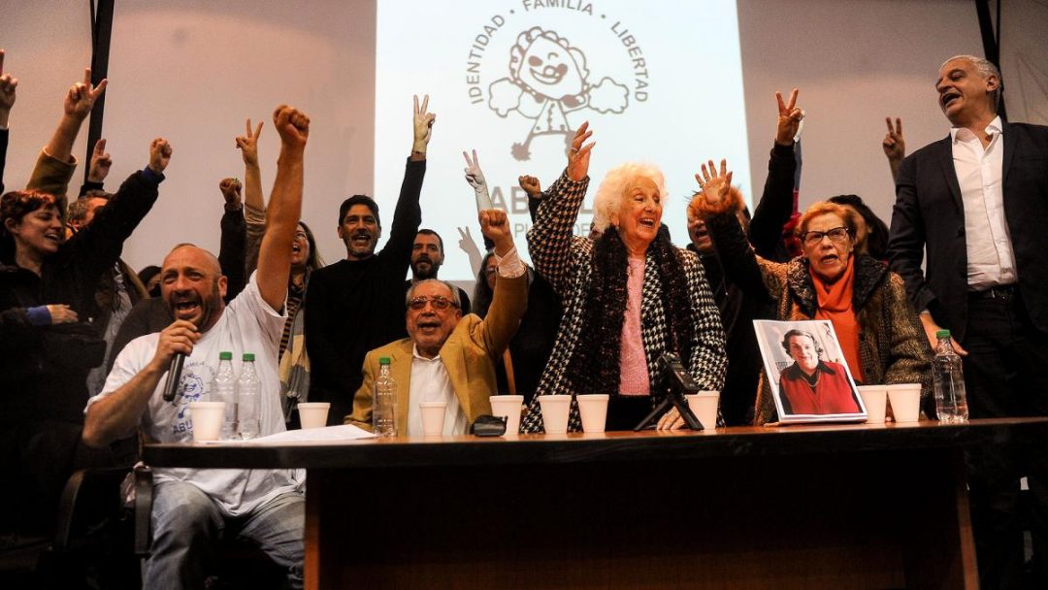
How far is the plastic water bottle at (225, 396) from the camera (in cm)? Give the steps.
Edge pixels: (224, 351), (222, 439)
Physical span ≈ 23.9 cm
Span in the image = √((224 − 222)² + (439 − 351)²) = 88 px
Focal length ≈ 870 px
Distance from the camera = focal length × physical span / span in the image = 870 × 23.9 / 88 = 236.3 cm
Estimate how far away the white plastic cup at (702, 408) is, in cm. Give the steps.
Edge pixels: (706, 390), (706, 431)
Physical span ≈ 9.4 cm
Span in the image = 431 − 390 = 41 px
Distance from the camera = focal length × physical span / span in the image = 870 × 9.4 / 41 = 199.5 cm
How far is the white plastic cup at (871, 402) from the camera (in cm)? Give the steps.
Edge pixels: (872, 385), (872, 424)
Physical span ≈ 9.0 cm
Span in the image = 424 − 385 = 39 px
Distance from the camera = focal length × physical span / span in the image = 870 × 9.0 / 39 = 200.8 cm
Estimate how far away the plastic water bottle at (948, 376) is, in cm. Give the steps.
Edge pixels: (941, 329), (954, 423)
Physical span ≈ 24.5 cm
Span in the image = √((954 − 941)² + (423 − 329)²) = 95 px
Distance from the camera = focal length × physical span / span in the image = 870 × 24.5 / 95 = 224.4 cm
